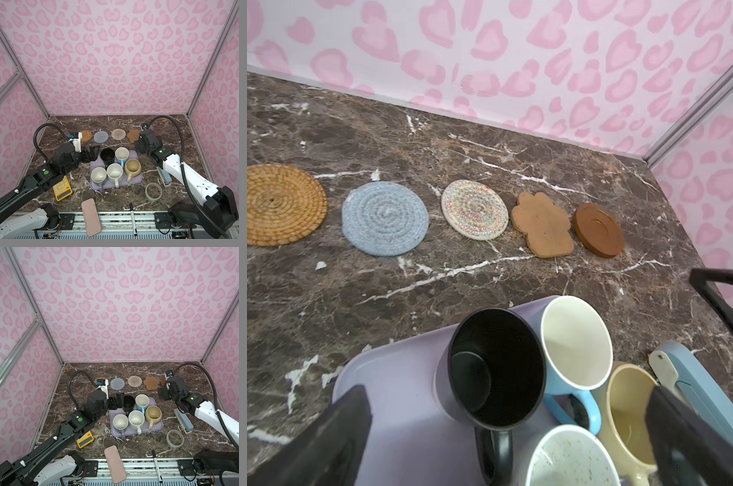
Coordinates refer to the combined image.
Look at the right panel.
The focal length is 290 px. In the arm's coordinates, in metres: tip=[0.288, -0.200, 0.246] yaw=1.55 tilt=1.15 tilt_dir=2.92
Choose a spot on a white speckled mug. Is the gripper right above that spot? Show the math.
White speckled mug: at (568, 465)
Where the gripper would land: (396, 446)
Error right in the image ≈ 0.162 m
Error up in the image ≈ -0.014 m
Image right, in the arm's axes = (cos(yaw), sin(yaw)) = (cos(1.55), sin(1.55)) = (0.021, 1.000)
Image up, in the arm's axes = (-sin(yaw), cos(yaw)) = (-1.000, 0.021)
Move = error right × image right + error up × image up = 0.162 × (0.021, 1.000) + (-0.014) × (-1.000, 0.021) = (0.017, 0.162) m
Goal = tip + move = (0.288, -0.200) + (0.017, 0.162) = (0.305, -0.038) m
Length of the move = √(0.017² + 0.162²) = 0.163 m
Lined up (within 0.02 m)? 0.163 ≥ 0.02, so no
